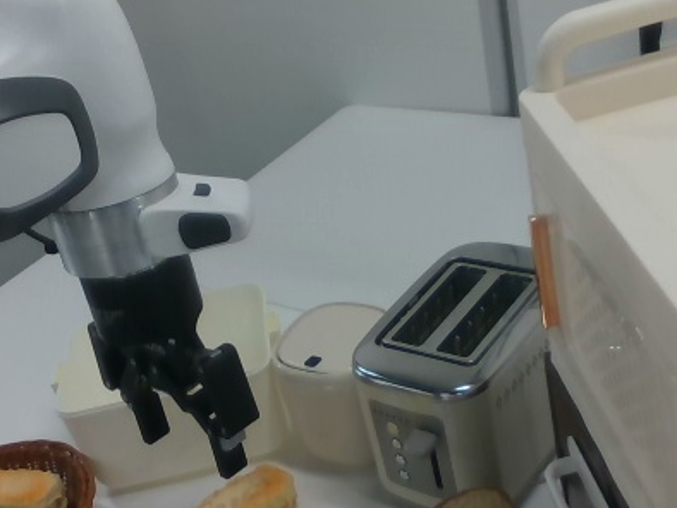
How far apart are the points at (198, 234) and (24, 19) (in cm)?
16.3
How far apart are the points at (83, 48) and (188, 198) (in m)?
0.11
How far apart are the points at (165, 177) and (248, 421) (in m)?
0.17
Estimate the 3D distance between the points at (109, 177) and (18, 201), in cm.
7.3
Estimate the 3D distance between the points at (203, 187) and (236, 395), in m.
0.14
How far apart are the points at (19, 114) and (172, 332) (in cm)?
18.6
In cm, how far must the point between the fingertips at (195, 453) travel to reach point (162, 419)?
4.6
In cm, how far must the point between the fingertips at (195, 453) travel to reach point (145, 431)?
4.6
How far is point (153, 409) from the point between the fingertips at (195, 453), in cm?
5.0
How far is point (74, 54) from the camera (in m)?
0.60
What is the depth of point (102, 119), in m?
0.61
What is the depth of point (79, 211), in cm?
63.7
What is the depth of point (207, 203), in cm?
65.2
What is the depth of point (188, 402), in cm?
70.5
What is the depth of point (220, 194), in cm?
66.5
